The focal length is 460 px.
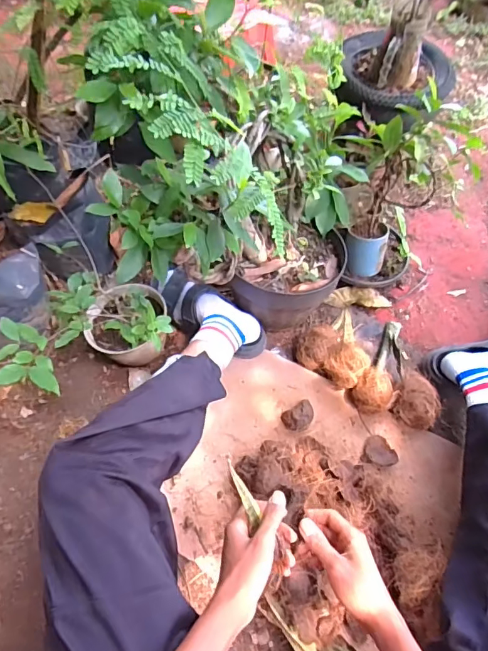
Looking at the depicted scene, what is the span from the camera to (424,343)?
0.959m

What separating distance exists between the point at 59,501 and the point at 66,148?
79.8cm

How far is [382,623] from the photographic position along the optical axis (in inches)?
18.70

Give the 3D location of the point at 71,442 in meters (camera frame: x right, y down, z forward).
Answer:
(-0.193, 0.131, 0.515)

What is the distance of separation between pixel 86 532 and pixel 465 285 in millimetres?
951

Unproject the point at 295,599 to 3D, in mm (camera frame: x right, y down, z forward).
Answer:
(78, 420, 704)

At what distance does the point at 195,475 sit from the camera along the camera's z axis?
806mm

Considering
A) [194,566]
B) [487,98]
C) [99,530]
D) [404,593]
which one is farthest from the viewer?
[487,98]

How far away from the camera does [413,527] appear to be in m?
0.776

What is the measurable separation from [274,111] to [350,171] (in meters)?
0.258

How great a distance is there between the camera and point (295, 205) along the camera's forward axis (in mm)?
820

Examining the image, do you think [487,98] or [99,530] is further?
[487,98]

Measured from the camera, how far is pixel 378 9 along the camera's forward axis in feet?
5.344

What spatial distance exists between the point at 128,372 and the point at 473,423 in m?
0.617

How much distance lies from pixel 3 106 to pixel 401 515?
3.264ft

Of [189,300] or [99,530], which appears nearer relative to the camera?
[99,530]

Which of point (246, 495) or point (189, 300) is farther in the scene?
point (189, 300)

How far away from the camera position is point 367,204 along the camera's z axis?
0.956 metres

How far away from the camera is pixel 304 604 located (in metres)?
0.701

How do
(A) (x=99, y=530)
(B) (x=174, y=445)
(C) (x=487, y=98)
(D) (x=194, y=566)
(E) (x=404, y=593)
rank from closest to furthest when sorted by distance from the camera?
(A) (x=99, y=530) → (B) (x=174, y=445) → (E) (x=404, y=593) → (D) (x=194, y=566) → (C) (x=487, y=98)

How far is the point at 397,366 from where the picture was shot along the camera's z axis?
0.894 m

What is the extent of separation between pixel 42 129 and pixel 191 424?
628mm

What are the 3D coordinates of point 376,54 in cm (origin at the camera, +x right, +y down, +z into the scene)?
(31.0, -63.3, 107.4)
